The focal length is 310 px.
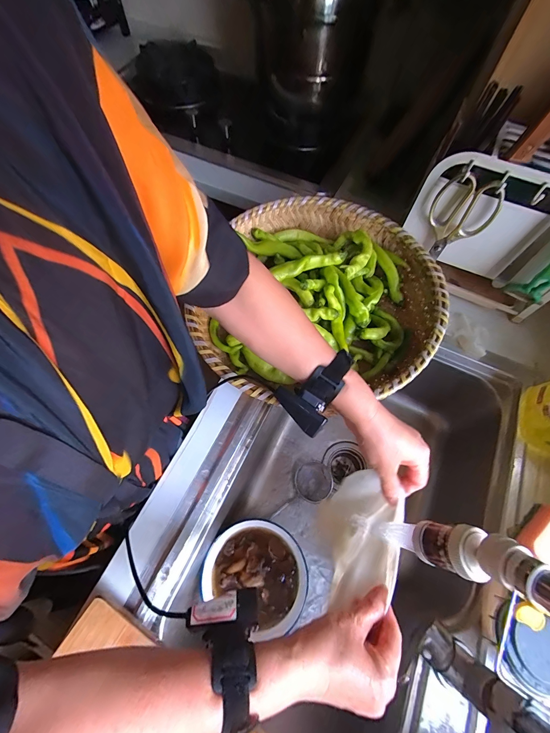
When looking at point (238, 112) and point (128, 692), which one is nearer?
point (128, 692)

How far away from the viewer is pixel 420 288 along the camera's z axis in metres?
0.559

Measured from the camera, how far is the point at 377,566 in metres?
0.356

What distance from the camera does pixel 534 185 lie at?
42.8cm

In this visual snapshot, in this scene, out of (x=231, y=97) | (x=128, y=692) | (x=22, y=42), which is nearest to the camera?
(x=22, y=42)

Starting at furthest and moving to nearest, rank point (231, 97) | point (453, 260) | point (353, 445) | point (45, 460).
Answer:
point (231, 97)
point (353, 445)
point (453, 260)
point (45, 460)

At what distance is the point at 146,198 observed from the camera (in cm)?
20.4

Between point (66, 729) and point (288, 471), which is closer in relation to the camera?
point (66, 729)

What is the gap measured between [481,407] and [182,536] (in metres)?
0.582

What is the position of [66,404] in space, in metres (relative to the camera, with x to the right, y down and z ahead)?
(-0.130, 0.024, 0.192)

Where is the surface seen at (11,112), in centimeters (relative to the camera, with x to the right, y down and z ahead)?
(-11.6, -11.1, 13.5)

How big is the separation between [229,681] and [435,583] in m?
0.471

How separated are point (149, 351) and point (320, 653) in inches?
12.21

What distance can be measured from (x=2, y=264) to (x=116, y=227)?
0.230 feet

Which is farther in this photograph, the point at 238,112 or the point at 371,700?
the point at 238,112

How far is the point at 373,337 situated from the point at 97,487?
0.443 meters

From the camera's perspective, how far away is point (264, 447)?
2.357 ft

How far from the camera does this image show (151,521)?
0.454 metres

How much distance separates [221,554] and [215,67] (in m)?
1.281

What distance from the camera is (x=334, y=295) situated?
530 millimetres

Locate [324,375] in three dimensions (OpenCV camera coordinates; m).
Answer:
(0.054, 0.010, 0.337)

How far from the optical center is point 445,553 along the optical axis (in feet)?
0.881

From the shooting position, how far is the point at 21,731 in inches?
7.35
